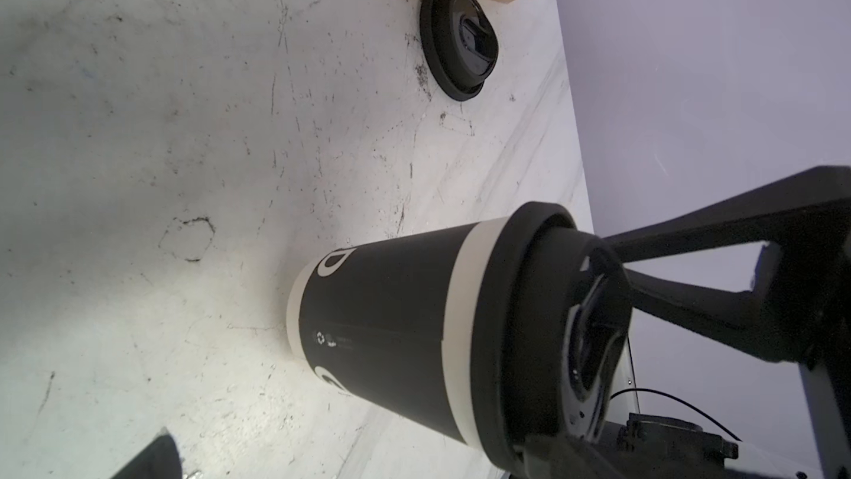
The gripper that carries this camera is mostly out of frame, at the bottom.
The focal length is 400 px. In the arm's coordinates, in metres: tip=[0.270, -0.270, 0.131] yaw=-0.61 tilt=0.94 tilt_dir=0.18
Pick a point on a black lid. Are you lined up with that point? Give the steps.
Black lid: at (458, 35)
Going straight down, the gripper lands at: (184, 388)
Error right in the picture ≈ 0.188 m
Error up in the picture ≈ 0.229 m
Picture right, in the arm's axes = (cos(yaw), sin(yaw)) = (cos(-0.61), sin(-0.61)) = (0.820, -0.573)
Picture up, in the arm's axes = (-sin(yaw), cos(yaw)) = (0.573, 0.820)
Move = error right × picture right + error up × picture up = 0.188 × (0.820, -0.573) + 0.229 × (0.573, 0.820) = (0.285, 0.080) m
Goal = tip + move = (0.270, -0.270) + (0.285, 0.080) = (0.555, -0.190) m
Distance to move = √(0.285² + 0.080²) = 0.296 m
Lined up (within 0.02 m)? 0.296 ≥ 0.02, so no
